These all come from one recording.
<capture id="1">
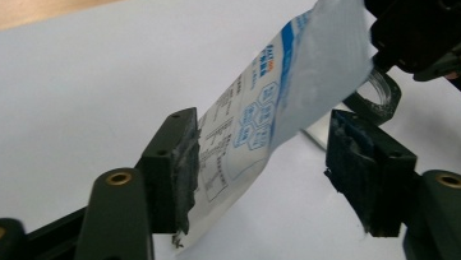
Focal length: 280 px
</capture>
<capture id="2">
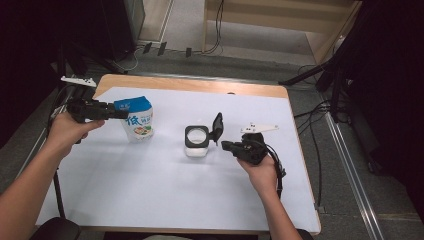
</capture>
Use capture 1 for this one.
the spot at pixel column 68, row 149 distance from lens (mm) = 217
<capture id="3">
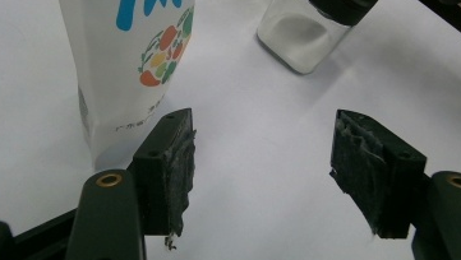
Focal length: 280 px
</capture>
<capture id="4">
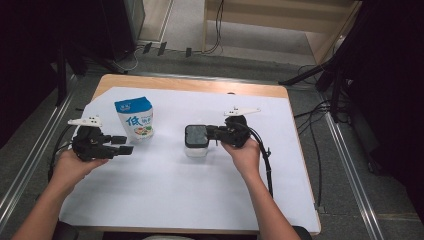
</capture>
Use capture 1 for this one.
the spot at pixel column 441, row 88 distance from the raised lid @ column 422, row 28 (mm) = 316
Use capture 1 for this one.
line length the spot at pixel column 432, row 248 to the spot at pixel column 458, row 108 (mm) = 571
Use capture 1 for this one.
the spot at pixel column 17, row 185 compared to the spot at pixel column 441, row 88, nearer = spot at pixel column 17, row 185
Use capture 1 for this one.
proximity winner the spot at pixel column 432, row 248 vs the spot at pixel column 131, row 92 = spot at pixel column 432, row 248
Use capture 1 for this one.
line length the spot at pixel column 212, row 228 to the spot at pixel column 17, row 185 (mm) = 143
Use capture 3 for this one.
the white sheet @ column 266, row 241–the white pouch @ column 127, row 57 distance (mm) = 137
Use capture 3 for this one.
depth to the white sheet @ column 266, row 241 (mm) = 178
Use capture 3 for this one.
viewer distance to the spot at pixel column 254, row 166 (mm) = 204
